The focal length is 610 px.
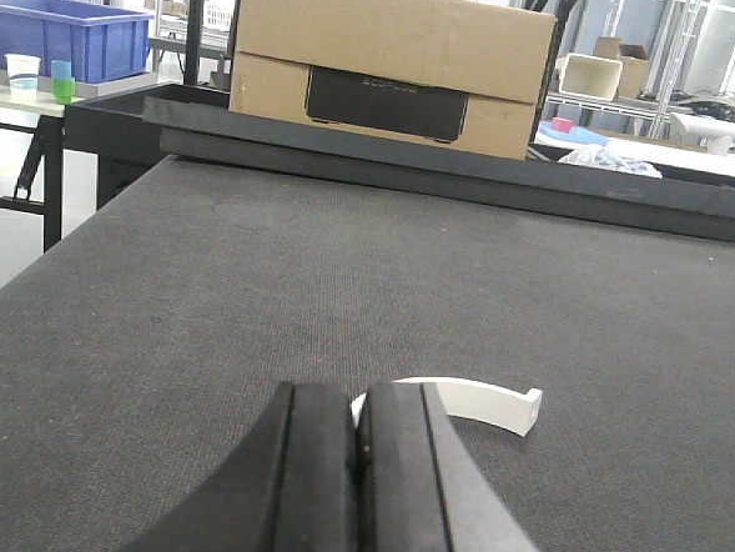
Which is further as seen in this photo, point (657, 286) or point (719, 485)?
point (657, 286)

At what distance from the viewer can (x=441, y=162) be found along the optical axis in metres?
0.922

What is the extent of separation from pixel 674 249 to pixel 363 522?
94.4 cm

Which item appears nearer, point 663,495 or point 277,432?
point 277,432

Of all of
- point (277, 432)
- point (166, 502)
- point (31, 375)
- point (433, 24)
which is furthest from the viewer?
point (433, 24)

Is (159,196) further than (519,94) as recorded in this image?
No

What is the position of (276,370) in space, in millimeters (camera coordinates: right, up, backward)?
(-64, -66, -436)

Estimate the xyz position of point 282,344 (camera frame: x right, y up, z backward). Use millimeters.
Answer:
(-65, -52, -471)

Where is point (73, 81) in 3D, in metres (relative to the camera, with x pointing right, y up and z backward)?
(-0.671, 0.442, -1.383)

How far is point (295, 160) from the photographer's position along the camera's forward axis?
0.909m

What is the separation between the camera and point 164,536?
2.82 inches

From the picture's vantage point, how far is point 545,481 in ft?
1.235

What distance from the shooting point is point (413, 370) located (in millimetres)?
468

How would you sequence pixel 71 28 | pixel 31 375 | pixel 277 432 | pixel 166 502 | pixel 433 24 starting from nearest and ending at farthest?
pixel 277 432
pixel 166 502
pixel 31 375
pixel 433 24
pixel 71 28

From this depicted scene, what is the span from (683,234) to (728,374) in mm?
486

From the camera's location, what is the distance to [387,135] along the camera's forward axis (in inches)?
39.15

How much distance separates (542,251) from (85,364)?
22.54 inches

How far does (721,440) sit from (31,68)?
4.994 feet

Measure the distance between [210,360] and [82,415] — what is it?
3.81 inches

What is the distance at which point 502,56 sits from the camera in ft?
3.194

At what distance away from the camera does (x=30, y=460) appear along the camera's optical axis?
1.036 ft

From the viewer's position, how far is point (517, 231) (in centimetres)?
86.3

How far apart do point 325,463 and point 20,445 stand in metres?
0.300
